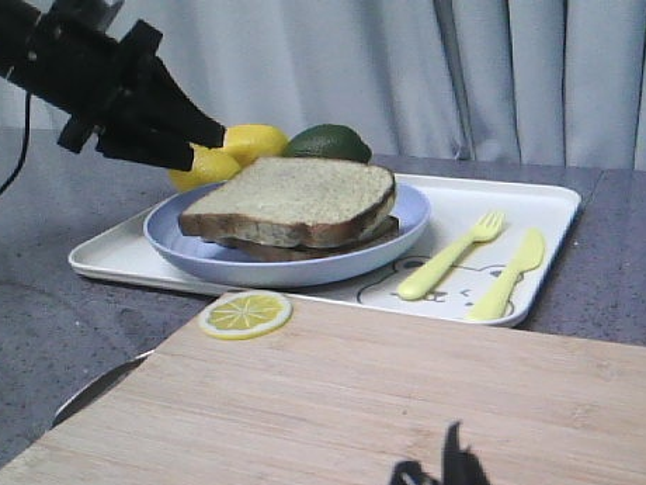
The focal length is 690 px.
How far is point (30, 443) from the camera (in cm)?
37.2
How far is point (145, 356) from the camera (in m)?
0.418
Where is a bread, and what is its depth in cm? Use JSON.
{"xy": [309, 203], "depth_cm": 49.6}
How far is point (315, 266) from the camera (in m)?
0.468
